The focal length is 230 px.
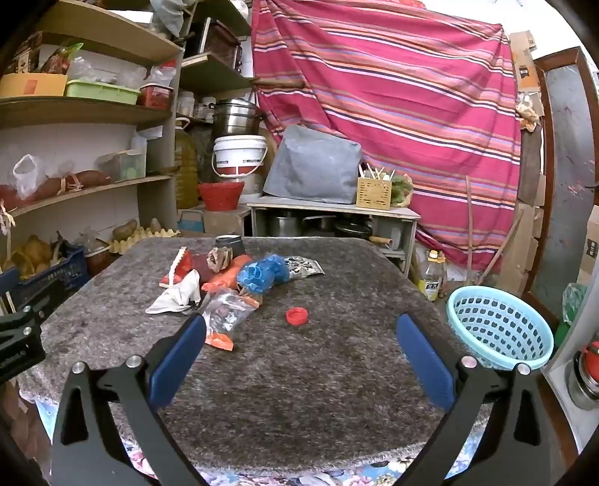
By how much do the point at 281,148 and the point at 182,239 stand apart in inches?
28.58

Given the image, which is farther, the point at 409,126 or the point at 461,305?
the point at 409,126

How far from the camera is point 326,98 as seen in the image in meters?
1.150

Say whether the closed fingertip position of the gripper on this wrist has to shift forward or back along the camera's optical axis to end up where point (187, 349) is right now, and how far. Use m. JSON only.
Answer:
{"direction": "back", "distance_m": 0.044}

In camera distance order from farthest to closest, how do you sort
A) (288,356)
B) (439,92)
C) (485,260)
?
(485,260)
(439,92)
(288,356)

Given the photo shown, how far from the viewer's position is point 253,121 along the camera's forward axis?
3.748 feet

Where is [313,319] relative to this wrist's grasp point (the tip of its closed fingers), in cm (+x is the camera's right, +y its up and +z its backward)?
(1.9, -7.4, -20.5)

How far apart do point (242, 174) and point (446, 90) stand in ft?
4.411

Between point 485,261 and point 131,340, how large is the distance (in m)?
1.891

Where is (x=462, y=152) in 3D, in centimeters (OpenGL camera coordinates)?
(102.7, 59.0, -111.3)

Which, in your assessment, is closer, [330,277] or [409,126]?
[330,277]

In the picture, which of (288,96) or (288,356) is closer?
(288,356)

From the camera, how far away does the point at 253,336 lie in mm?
292

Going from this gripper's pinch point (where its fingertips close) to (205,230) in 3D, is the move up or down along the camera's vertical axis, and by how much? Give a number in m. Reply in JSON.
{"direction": "up", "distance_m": 0.104}

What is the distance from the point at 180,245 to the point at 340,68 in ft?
4.201

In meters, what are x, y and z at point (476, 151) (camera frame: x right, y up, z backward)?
(1.147, 0.614, -1.085)

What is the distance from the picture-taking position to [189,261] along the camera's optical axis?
425mm

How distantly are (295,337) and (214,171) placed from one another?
113.6 cm

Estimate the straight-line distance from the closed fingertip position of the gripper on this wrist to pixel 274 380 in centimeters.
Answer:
14.7

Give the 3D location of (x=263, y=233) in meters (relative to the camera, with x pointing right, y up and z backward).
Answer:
(-0.183, 0.061, -1.146)

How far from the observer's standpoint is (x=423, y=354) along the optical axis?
74 millimetres

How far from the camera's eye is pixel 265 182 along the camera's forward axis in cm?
122.4

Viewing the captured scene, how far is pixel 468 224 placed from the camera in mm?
1231

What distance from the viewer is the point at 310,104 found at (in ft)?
3.839

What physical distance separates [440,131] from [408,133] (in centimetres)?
23.5

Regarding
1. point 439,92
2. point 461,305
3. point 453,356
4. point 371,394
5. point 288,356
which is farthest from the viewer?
point 439,92

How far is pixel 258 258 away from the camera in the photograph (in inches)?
21.68
